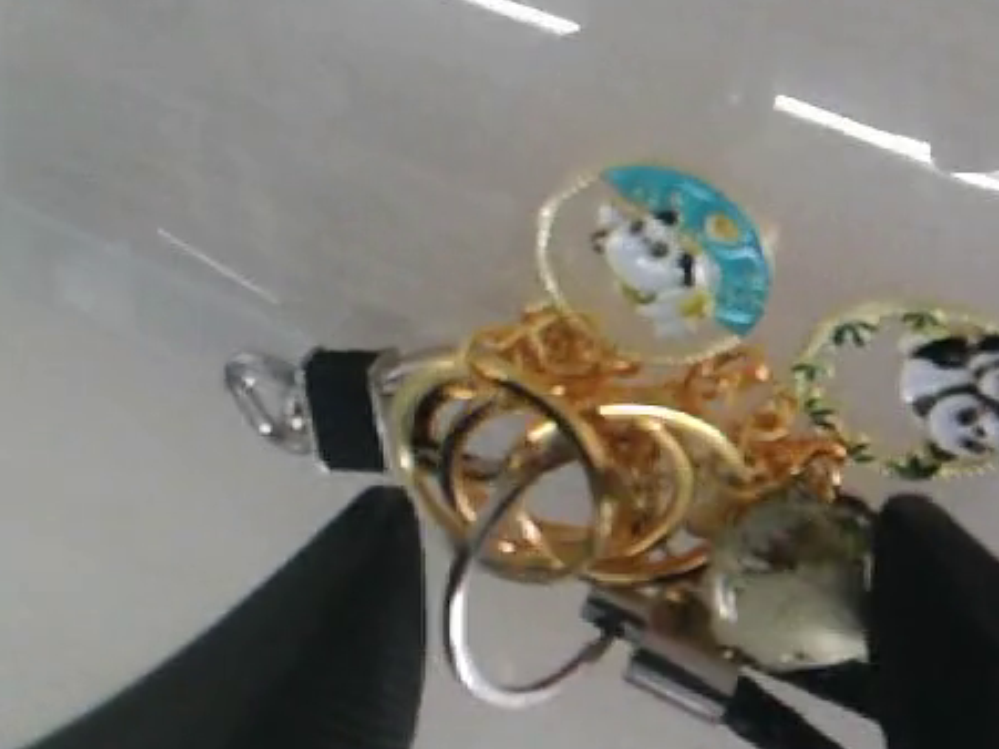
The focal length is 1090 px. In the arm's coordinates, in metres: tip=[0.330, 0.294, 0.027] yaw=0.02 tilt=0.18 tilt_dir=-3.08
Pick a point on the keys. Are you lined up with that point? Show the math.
Keys: at (625, 437)
Spot straight below the gripper: (658, 569)
Offset right in the picture ≈ -0.006 m
Offset up in the picture ≈ 0.012 m
Picture right, in the arm's axes = (cos(yaw), sin(yaw)) = (cos(0.02), sin(0.02)) = (1.000, 0.020)
Picture up, in the arm's axes = (-sin(yaw), cos(yaw)) = (-0.020, 1.000)
Move = offset right × picture right + offset up × picture up = -0.006 × (1.000, 0.020) + 0.012 × (-0.020, 1.000) = (-0.006, 0.012) m
Target = tip + move = (0.330, 0.294) + (-0.006, 0.012) = (0.324, 0.306) m
Length of the move = √((-0.006)² + 0.012²) = 0.013 m
Lined up (within 0.02 m)? 0.013 < 0.02, so yes
